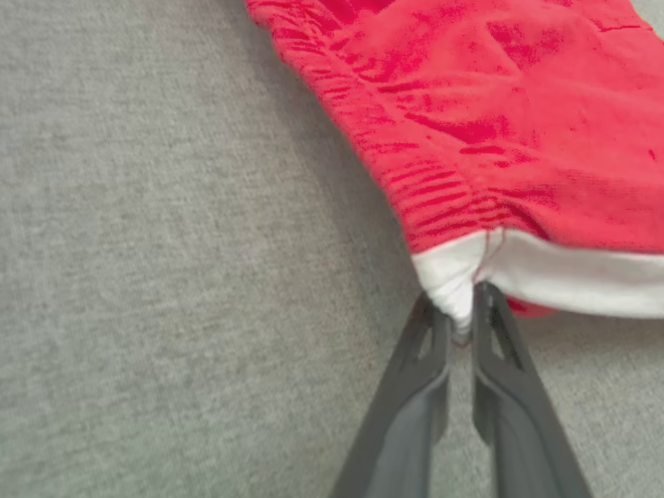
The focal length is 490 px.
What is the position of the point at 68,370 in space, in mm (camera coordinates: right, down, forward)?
(-50, 24, 106)

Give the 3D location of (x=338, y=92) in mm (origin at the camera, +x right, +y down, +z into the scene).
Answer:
(2, -44, 141)

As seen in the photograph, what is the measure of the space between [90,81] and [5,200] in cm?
4.2

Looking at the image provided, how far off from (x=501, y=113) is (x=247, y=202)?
87 millimetres

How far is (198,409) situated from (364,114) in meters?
0.08

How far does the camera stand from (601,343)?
0.14 metres

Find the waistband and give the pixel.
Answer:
(459,299)

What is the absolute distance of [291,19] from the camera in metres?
0.16

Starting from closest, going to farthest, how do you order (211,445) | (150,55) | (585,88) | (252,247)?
(211,445)
(252,247)
(150,55)
(585,88)

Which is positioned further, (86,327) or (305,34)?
(305,34)

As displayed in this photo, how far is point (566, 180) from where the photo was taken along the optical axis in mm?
125

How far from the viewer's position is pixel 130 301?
115 mm

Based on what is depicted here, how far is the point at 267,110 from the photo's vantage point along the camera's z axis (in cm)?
15.3

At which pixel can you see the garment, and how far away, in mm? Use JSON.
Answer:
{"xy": [564, 140], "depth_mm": 168}

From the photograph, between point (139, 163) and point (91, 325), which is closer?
point (91, 325)

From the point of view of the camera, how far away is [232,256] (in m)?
0.12

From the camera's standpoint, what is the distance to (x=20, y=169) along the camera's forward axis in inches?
4.99

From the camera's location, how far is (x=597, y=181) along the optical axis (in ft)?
0.42

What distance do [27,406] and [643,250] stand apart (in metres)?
0.15
